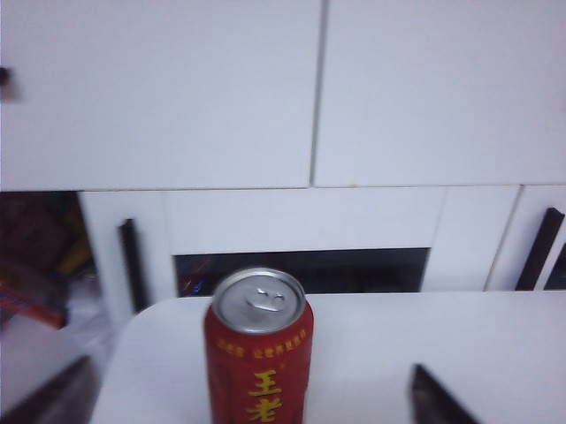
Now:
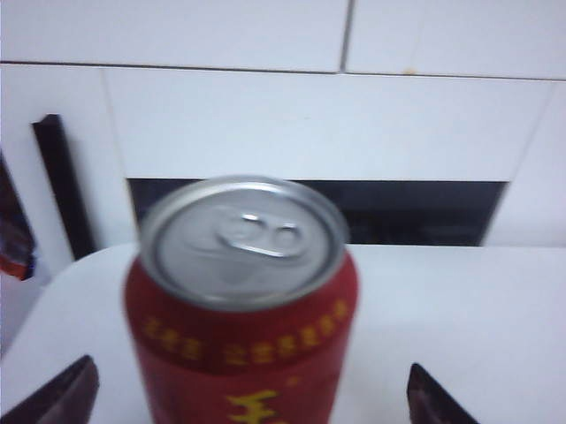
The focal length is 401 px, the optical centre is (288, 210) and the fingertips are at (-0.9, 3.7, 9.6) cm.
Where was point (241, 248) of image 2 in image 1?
[257, 307]
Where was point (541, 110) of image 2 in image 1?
[442, 204]
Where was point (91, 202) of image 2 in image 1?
[147, 271]
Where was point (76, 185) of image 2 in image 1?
[140, 261]
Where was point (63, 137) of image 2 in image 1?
[133, 231]
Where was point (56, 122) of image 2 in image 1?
[130, 223]
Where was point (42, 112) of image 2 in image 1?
[122, 218]
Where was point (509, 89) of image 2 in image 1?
[419, 192]
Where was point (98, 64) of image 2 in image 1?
[160, 189]
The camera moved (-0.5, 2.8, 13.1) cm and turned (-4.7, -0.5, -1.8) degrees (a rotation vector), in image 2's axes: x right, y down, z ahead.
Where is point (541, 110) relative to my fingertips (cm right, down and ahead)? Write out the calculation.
Same point in image 1: (442, 204)
Lens distortion: small
With the camera's turn undone = (442, 204) rotated by (4.7, 0.5, 1.8) degrees = (447, 176)
Disparity in x = 447 − 541 = -94 px
Pixels from centre = 447 − 288 = 159 px
Depth = (focal length × move right − pixels from centre × move ahead) ÷ disparity = (401 × (-0.5) − 159 × 13.1) ÷ (-94) = (-200.5 − 2082.9) ÷ (-94) = -2283.4 ÷ (-94) = 24.3 cm
Right of the camera = (x − centre x) × depth ÷ focal length = (541 − 288) × 24.3 ÷ 401 = 15.3 cm
Down from the camera = (y − centre y) × depth ÷ focal length = (110 − 210) × 24.3 ÷ 401 = -6.1 cm
From the fingertips = (right, down, depth) − fingertips = (15.3, -6.1, 24.3) − (-0.9, 3.7, 9.6) = (16.2, -9.8, 14.7) cm
Between the fingers? no
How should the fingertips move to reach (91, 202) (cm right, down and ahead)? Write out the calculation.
Same point in image 1: (147, 271)
Lens distortion: small
With the camera's turn undone = (147, 271) rotated by (4.7, 0.5, 1.8) degrees = (151, 233)
Disparity in x = 151 − 91 = 60 px
Pixels from centre = 151 − 288 = -137 px
Depth = (focal length × move right − pixels from centre × move ahead) ÷ disparity = (401 × (-0.5) − (-137) × 13.1) ÷ 60 = (-200.5 − (-1794.7)) ÷ 60 = 1594.2 ÷ 60 = 26.6 cm
Right of the camera = (x − centre x) × depth ÷ focal length = (91 − 288) × 26.6 ÷ 401 = -13.1 cm
Down from the camera = (y − centre y) × depth ÷ focal length = (202 − 210) × 26.6 ÷ 401 = -0.5 cm
From the fingertips = (right, down, depth) − fingertips = (-13.1, -0.5, 26.6) − (-0.9, 3.7, 9.6) = (-12.2, -4.2, 17.0) cm
Between the fingers? no
